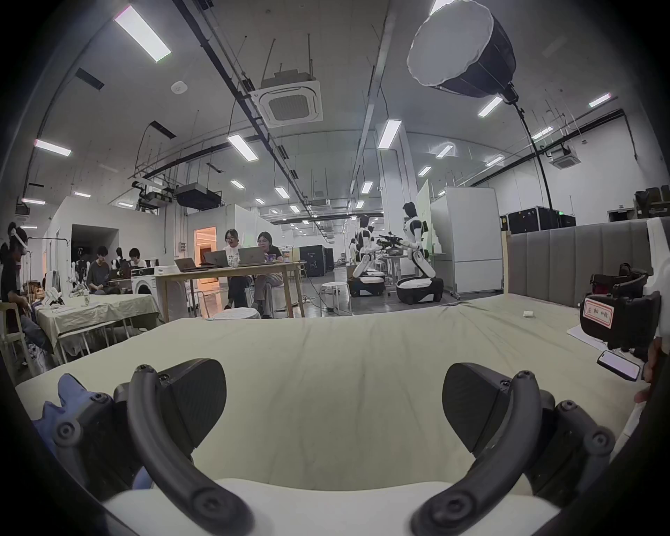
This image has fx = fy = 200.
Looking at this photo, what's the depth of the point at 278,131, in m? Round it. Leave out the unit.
5.21
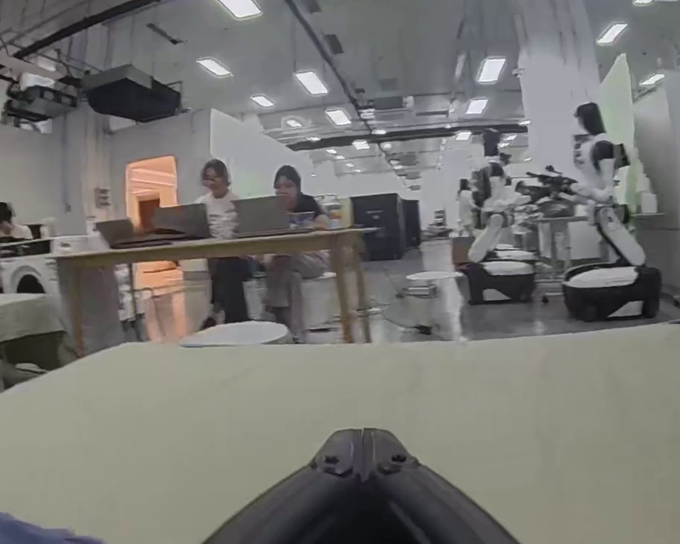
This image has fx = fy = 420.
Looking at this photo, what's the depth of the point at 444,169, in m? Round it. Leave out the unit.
8.08
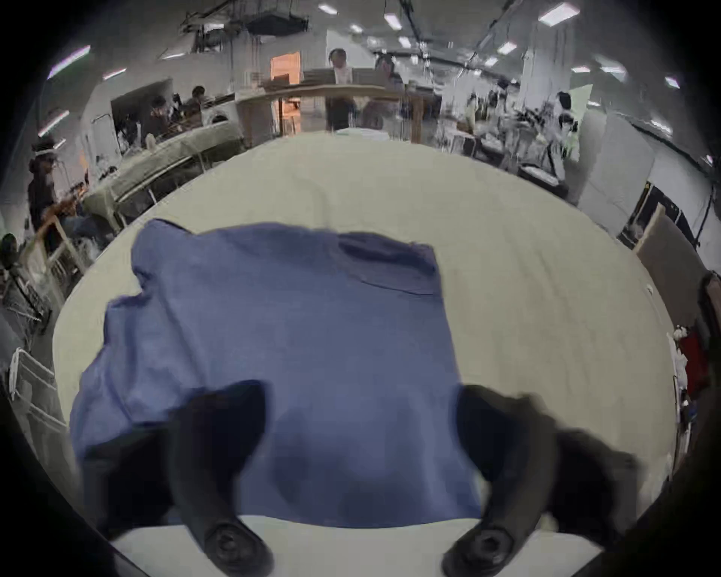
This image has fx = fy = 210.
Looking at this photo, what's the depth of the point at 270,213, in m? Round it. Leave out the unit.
0.30
